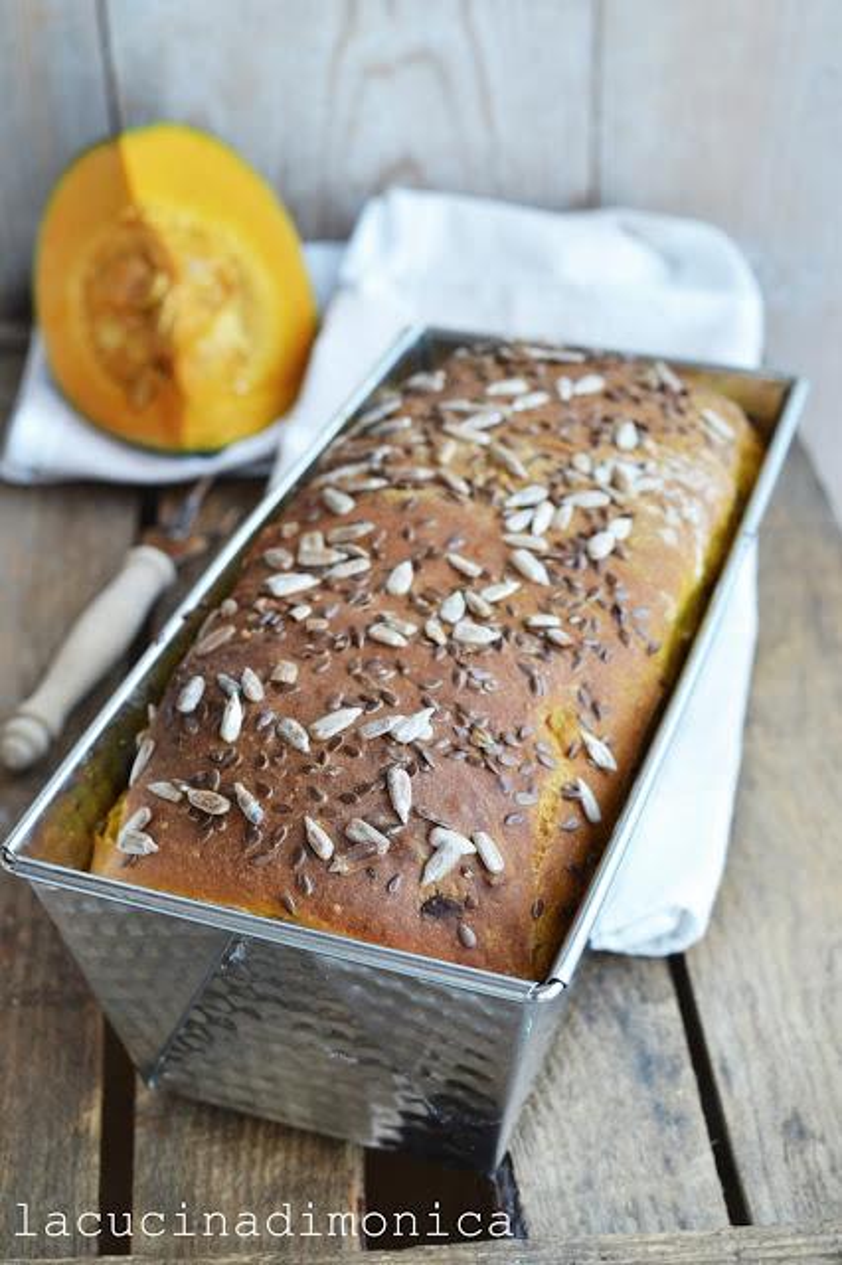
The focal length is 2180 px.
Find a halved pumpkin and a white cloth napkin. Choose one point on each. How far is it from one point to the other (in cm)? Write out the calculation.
Halved pumpkin: pixel (170, 289), depth ≈ 81.8 cm
White cloth napkin: pixel (589, 309), depth ≈ 86.6 cm
Gap in the image plane ≈ 16.1 cm
Depth gap = 86.6 - 81.8 = 4.8 cm
Total distance = sqrt(gap in the image plane^2 + depth gap^2) = sqrt(16.1^2 + 4.8^2) = 16.8 cm
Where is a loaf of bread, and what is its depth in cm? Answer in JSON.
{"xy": [443, 659], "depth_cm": 63.3}
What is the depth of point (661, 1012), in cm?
67.0
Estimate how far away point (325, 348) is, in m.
0.843
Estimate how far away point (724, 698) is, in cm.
72.8
